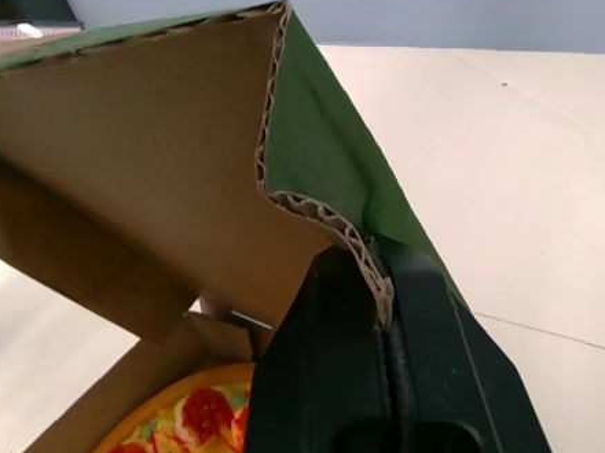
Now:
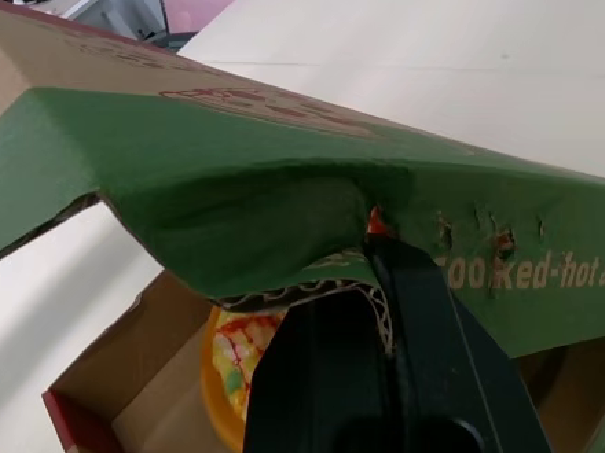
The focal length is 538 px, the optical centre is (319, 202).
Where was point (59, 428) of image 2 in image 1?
out of view
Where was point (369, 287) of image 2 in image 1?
on the gripper
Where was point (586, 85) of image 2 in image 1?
hidden
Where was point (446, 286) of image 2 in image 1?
on the gripper
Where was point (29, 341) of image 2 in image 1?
out of view
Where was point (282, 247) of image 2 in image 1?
on the gripper
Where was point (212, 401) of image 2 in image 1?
out of view
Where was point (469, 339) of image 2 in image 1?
on the gripper
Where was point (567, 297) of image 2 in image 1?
out of view
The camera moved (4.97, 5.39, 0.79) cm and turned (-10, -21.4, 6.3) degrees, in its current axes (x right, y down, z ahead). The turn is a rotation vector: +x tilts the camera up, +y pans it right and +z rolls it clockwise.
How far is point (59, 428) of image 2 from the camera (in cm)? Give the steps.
Same point in image 1: out of view, so can't triangulate
Depth by eye ≈ 26.4 cm
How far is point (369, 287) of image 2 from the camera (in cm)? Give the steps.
Same point in image 1: it moves with the camera, so can't triangulate
Depth by eye ≈ 7.0 cm
